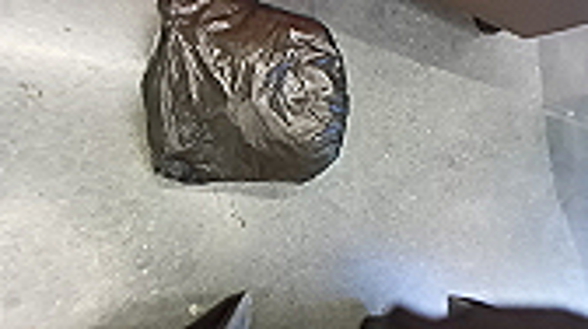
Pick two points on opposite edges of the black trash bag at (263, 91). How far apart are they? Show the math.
Physical span ≈ 28.9 cm
Edges: (145, 91), (344, 91)
Apparent span = 344 - 145 = 199 px
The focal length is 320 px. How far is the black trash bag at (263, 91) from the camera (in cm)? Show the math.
Depth = focal length * physical span / apparent span = 320 * 28.9 / 199 = 46.5 cm
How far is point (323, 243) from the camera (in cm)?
73.5
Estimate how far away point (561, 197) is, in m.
1.382
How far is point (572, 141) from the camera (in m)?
1.435
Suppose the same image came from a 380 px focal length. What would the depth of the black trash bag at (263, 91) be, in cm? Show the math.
Depth = focal length * physical span / apparent span = 380 * 28.9 / 199 = 55.2 cm
